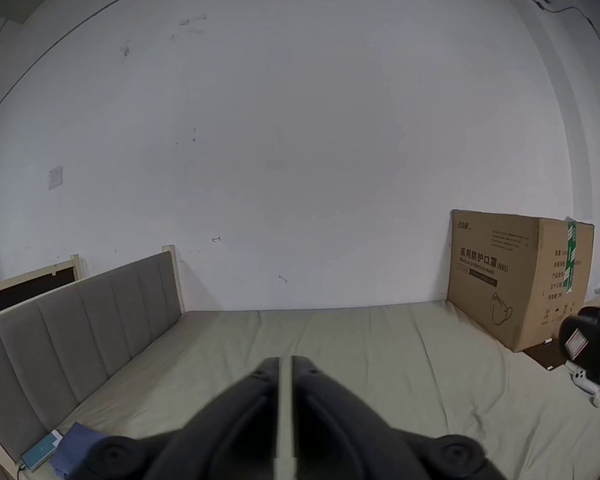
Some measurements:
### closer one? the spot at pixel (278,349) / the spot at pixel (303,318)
the spot at pixel (278,349)

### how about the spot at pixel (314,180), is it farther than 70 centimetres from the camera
yes

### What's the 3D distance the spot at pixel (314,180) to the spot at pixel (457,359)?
around 96.8 centimetres

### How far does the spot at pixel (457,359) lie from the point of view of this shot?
around 63.8 centimetres

